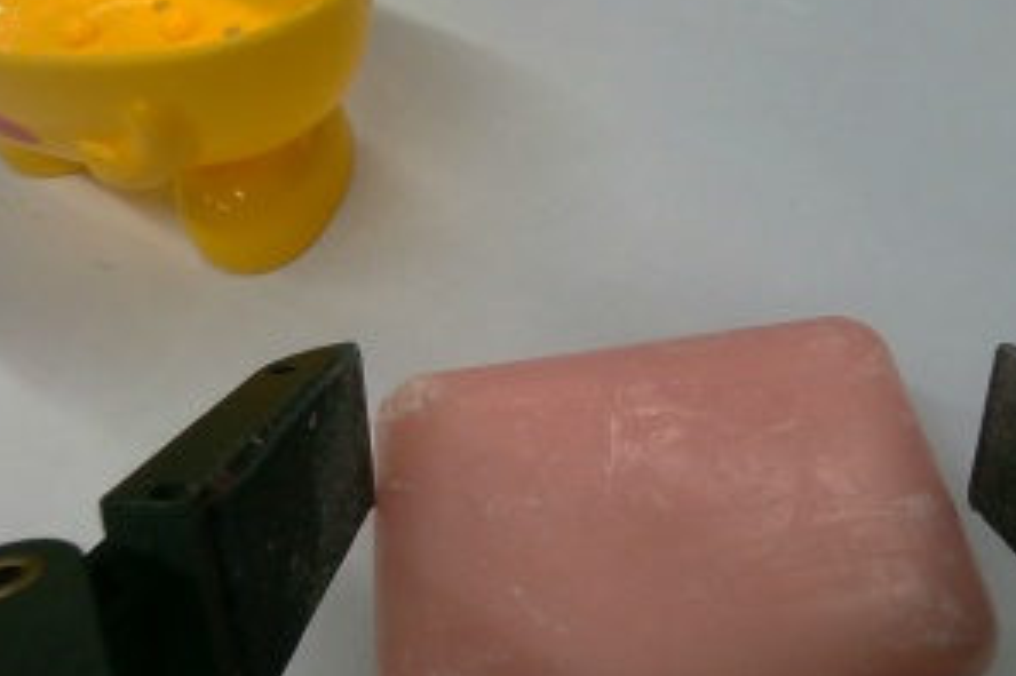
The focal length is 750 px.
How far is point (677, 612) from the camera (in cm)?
7.6
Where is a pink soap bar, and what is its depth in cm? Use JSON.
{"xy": [674, 564], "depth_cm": 7.9}
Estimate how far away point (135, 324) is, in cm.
14.8
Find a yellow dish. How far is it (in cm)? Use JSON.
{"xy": [149, 63], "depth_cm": 10.5}
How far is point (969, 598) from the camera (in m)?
0.086
